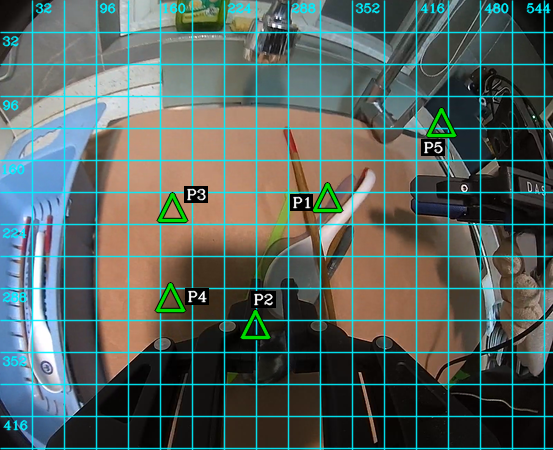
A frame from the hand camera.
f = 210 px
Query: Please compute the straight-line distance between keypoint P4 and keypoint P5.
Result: The distance of keypoint P4 from keypoint P5 is about 28.6 inches.
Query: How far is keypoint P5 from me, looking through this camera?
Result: The estimated depth of keypoint P5 from the camera is 16.2 inches.
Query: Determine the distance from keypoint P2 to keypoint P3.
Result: Going straight from keypoint P2 to keypoint P3 covers 5.1 inches.
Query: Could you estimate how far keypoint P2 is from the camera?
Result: The camera depth at keypoint P2 is 3.2 inches.
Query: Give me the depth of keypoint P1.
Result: In this image, the depth of keypoint P1 is roughly 8.0 inches.
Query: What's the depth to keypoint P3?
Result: The distance from the camera to keypoint P3 is 6.5 inches.
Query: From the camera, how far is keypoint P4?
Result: The distance between the camera and keypoint P4 comes out to 5.4 inches.
